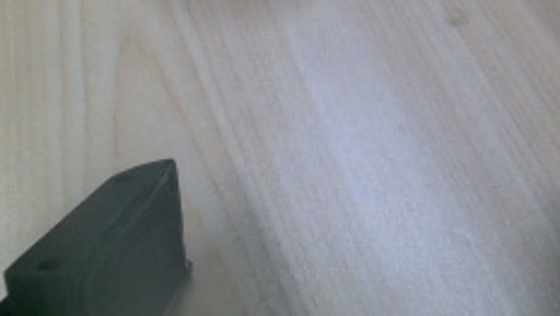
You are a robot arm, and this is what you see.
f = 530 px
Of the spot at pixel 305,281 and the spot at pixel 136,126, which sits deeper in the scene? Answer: spot at pixel 136,126
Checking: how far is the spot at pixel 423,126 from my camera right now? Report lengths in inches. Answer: 4.5
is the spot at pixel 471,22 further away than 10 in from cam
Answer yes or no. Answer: no
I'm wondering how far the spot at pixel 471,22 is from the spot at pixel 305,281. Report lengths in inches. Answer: 3.0
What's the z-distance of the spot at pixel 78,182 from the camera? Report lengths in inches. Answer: 4.6
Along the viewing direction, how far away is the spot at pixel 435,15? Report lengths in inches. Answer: 5.1
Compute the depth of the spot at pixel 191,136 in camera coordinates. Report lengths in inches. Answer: 4.7
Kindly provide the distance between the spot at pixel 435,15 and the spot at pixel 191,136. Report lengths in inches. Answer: 2.7
